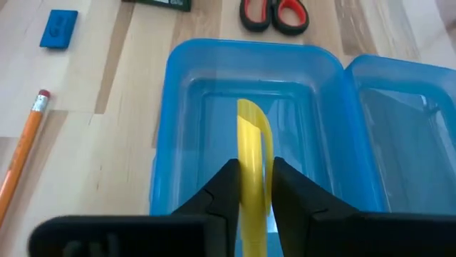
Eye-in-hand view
[request] Which direction along the image's vertical axis must the gripper shift to point at the scissors at pixel (254, 25)?
[reply] In the picture, up.
[request] Are my fingertips within 7 centimetres of the orange pencil at pixel (35, 116)? Yes or no?
[reply] no
[request] distance left right from fingers to the scissors at pixel (254, 25)?
[reply] 1.2 centimetres to the right.
[request] 30 centimetres forward along the gripper axis — would that still leave it short of the scissors at pixel (254, 25)? Yes or no?
[reply] no
